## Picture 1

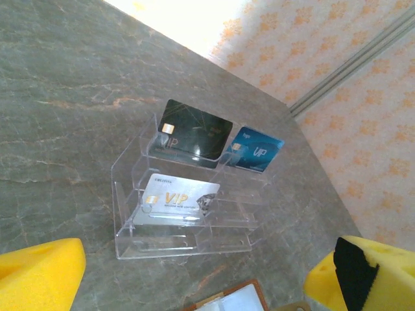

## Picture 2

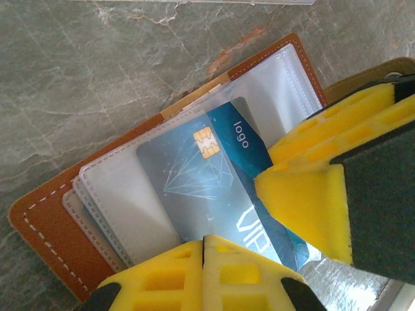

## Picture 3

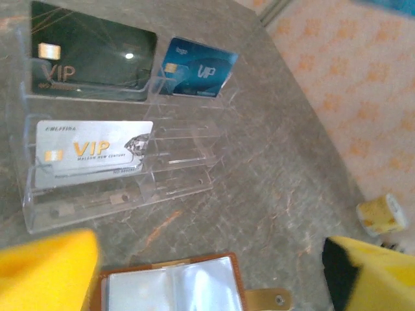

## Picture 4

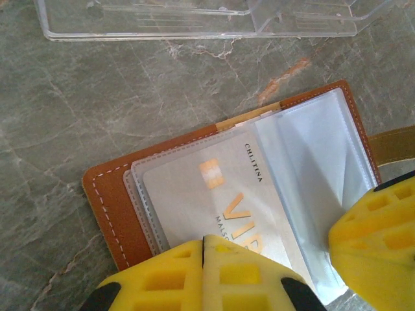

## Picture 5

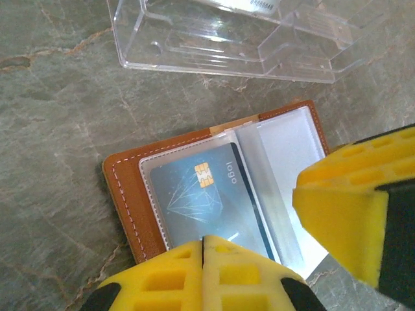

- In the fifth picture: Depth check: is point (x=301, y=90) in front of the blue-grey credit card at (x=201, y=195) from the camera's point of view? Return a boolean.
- false
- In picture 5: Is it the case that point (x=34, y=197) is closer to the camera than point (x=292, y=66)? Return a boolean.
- true
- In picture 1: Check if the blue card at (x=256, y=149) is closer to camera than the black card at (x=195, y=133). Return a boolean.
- false
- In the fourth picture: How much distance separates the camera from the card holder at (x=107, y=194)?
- Approximately 8.7 cm.
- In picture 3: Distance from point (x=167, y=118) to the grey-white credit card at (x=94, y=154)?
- 7.9 cm
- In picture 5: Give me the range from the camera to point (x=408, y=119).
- Roughly 33.4 cm from the viewpoint.
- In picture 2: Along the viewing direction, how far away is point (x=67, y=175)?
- About 8.0 cm.
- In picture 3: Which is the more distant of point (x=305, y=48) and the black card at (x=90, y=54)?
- Point (x=305, y=48) sits farther back.
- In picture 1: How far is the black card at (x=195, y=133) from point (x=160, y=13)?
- 42.3 cm
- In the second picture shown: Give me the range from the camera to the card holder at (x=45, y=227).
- 7.6 cm from the camera.
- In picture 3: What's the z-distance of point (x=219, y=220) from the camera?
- I'd estimate 30.5 cm.
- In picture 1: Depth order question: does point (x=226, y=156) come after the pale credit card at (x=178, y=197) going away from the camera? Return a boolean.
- true
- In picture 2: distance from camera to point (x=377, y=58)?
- Somewhere near 22.1 cm.
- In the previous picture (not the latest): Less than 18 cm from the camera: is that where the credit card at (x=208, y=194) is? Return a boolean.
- true
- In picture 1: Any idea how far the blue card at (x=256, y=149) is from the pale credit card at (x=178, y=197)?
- 12.3 cm
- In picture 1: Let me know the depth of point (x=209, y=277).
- It's 29.0 cm away.
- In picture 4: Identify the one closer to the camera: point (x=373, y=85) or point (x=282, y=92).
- Going with point (x=282, y=92).
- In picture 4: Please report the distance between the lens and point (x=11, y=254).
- Roughly 7.7 cm from the viewpoint.
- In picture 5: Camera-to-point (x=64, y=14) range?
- Looks like 10.8 cm.
